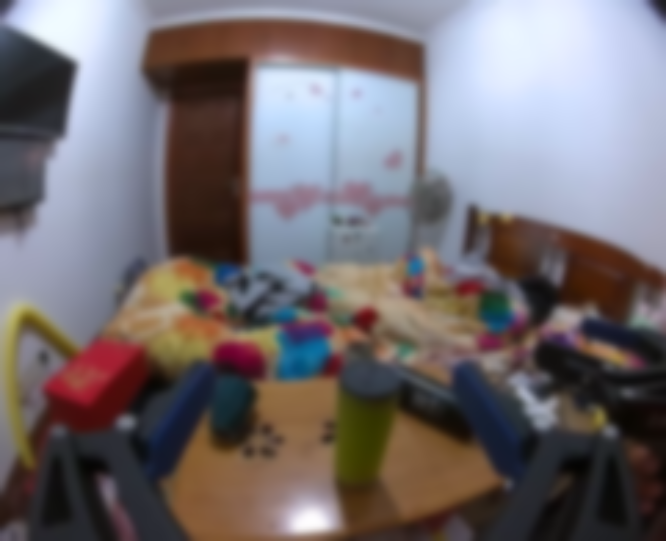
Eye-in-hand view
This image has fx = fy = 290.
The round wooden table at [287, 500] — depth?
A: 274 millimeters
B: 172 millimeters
A
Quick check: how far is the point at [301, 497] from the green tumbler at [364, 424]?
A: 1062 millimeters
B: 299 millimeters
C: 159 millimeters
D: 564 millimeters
C
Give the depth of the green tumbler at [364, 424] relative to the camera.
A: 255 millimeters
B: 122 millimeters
A
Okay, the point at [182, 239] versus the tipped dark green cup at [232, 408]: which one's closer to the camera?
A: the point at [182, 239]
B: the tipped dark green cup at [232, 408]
B
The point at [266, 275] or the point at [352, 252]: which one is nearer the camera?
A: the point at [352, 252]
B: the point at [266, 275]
B
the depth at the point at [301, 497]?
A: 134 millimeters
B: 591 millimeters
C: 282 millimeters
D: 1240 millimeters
C
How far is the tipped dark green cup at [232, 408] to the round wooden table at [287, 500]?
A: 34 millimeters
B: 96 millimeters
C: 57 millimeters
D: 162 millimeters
D
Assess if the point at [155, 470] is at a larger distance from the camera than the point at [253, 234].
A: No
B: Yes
A
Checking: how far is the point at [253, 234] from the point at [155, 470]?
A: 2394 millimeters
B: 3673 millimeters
A
